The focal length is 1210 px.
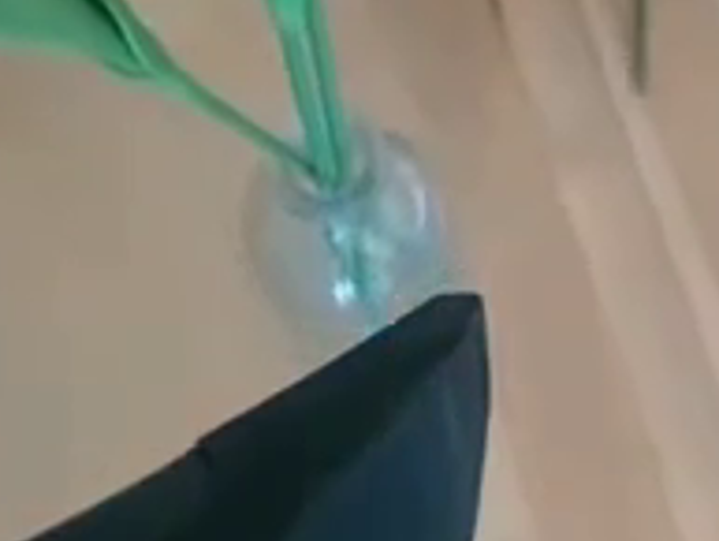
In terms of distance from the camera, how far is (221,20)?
0.520 m

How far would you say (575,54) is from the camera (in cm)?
49.5

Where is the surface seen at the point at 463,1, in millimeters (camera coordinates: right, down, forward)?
(44, -112, 510)

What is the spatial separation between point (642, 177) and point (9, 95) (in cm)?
25.0

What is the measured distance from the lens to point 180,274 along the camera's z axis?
48.0 centimetres

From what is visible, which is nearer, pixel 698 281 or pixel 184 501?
pixel 184 501

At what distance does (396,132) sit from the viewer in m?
0.491

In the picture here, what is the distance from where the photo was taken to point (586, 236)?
1.525 ft

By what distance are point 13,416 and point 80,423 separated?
0.076ft

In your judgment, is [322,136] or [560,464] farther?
[560,464]

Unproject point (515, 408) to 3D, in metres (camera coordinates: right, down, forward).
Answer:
(0.057, 0.050, 0.445)

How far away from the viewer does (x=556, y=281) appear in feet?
1.510

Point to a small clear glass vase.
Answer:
[348,236]

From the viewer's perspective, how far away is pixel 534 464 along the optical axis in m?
0.437

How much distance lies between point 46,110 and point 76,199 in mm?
42

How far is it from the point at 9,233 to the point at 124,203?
4.1 cm

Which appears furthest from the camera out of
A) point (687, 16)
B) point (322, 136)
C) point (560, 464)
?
point (687, 16)

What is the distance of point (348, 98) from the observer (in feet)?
1.640
